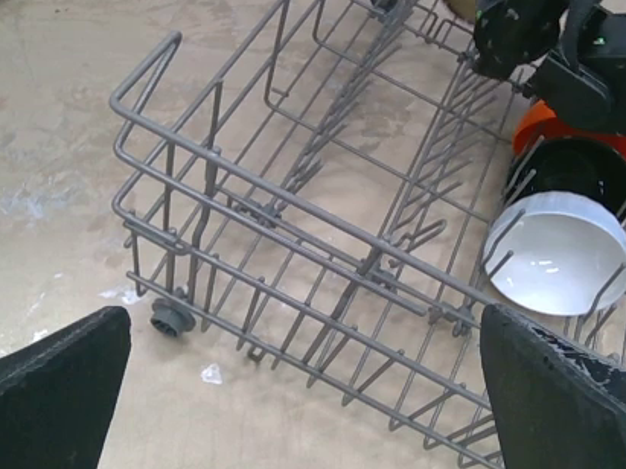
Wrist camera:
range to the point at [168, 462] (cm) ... 43
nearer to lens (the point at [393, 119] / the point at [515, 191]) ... point at [515, 191]
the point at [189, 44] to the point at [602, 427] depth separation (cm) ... 55
